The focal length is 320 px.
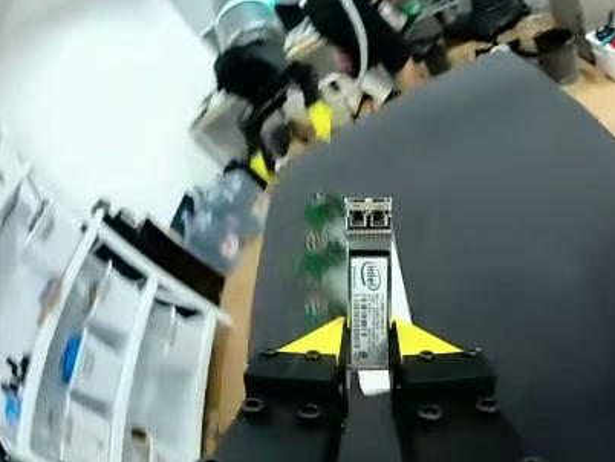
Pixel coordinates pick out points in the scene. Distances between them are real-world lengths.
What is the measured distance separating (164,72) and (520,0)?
9.874ft

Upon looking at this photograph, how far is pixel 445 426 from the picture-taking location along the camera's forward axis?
2.46 inches

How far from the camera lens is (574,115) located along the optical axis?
0.359m

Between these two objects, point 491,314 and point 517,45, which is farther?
point 517,45

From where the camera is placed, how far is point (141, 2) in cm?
236.8

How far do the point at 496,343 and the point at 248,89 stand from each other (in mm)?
428

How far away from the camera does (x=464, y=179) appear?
0.452 meters

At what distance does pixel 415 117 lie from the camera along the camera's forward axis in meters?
0.637

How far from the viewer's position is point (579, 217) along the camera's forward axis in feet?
0.944

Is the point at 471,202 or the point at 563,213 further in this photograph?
the point at 471,202

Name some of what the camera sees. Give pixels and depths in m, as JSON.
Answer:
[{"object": "small silver optical module", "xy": [367, 283], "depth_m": 0.110}]

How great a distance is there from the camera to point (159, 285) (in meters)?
1.696

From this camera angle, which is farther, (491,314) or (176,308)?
(176,308)

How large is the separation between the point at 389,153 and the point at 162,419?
1.724 meters

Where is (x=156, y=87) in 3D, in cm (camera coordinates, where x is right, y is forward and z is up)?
(-144.0, 251.6, 123.7)

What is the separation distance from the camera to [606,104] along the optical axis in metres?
1.012

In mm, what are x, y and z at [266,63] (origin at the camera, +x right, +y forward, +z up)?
(-57, 358, 203)

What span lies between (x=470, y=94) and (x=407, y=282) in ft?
1.424
